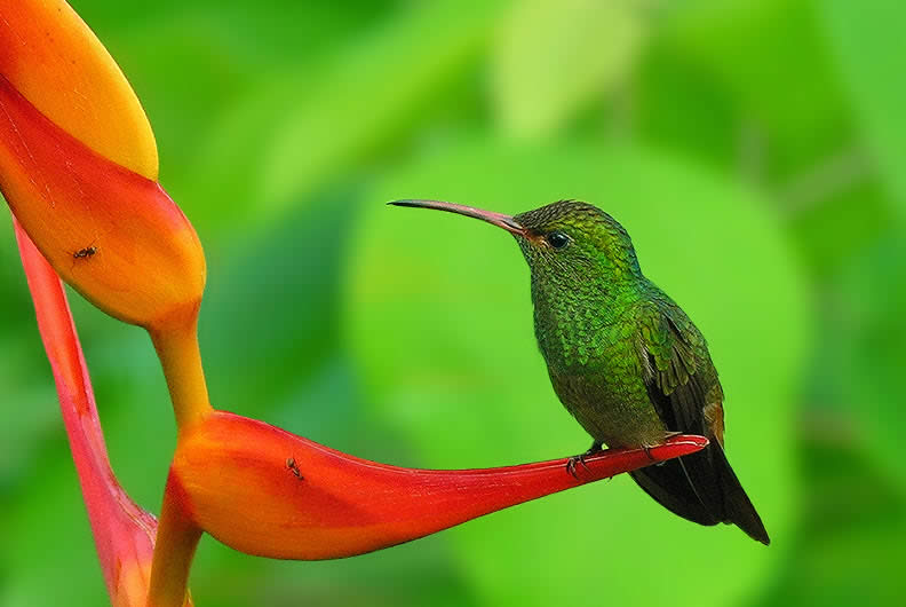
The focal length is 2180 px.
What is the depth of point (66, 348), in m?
0.334
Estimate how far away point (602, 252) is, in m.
0.369
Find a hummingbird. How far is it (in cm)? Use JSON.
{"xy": [622, 354], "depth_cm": 36.9}
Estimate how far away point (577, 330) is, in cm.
37.0
